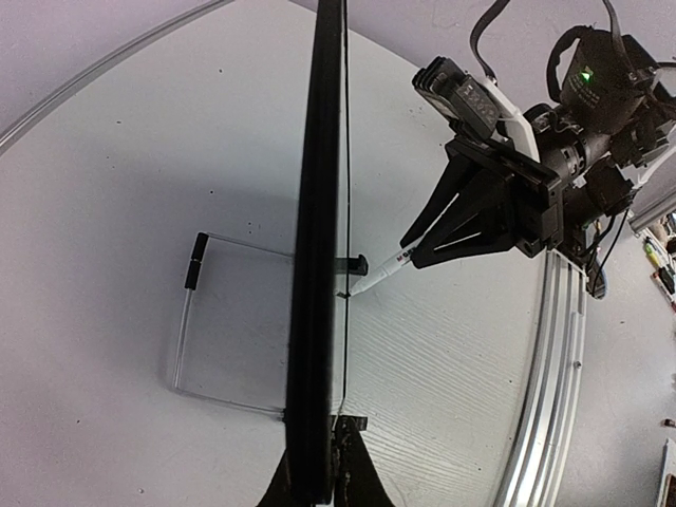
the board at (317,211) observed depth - 0.051 metres
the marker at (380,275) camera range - 0.254 metres
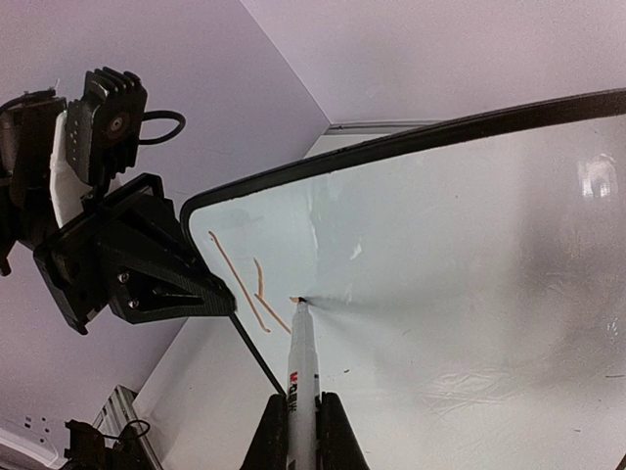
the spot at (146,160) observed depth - 0.546 metres
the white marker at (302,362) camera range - 0.102 metres
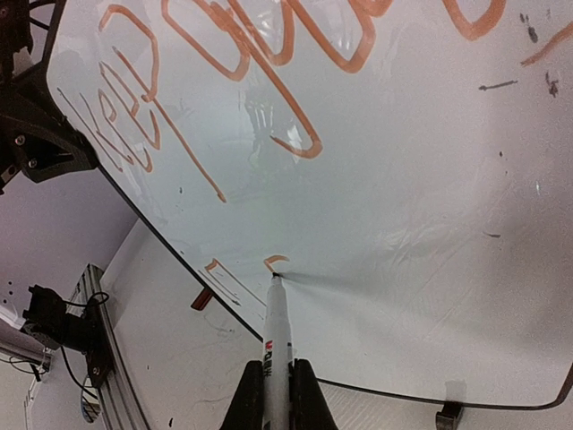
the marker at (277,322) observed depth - 0.108 metres
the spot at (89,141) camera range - 0.142 metres
